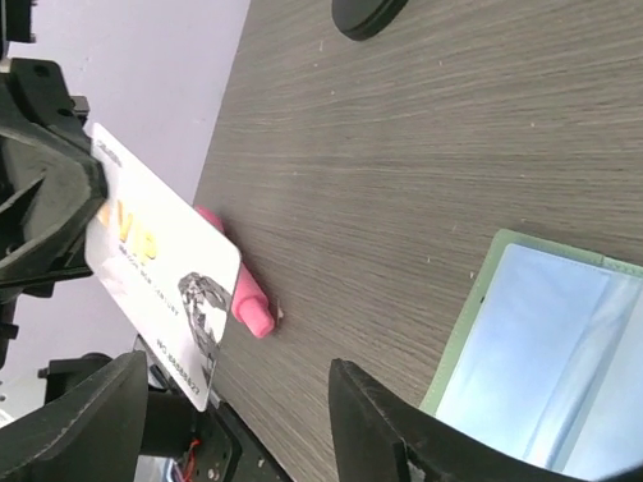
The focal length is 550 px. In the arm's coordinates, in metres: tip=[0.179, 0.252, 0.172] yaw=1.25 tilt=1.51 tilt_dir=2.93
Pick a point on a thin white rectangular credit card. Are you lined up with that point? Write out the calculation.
Thin white rectangular credit card: at (162, 261)
Where the gripper would land if it went straight down: (594, 452)
Offset right in the picture ≈ -0.001 m
Offset up in the picture ≈ 0.031 m
Picture right, in the arm's axes = (cos(yaw), sin(yaw)) = (cos(1.25), sin(1.25)) = (0.315, 0.949)
Picture up, in the arm's axes = (-sin(yaw), cos(yaw)) = (-0.949, 0.315)
Move = offset right × picture right + offset up × picture up = -0.001 × (0.315, 0.949) + 0.031 × (-0.949, 0.315) = (-0.030, 0.009) m
Goal = tip + move = (0.179, 0.252) + (-0.030, 0.009) = (0.149, 0.261) m
Length of the move = √((-0.030)² + 0.009²) = 0.031 m
Lined up (within 0.02 m)? 0.031 ≥ 0.02, so no
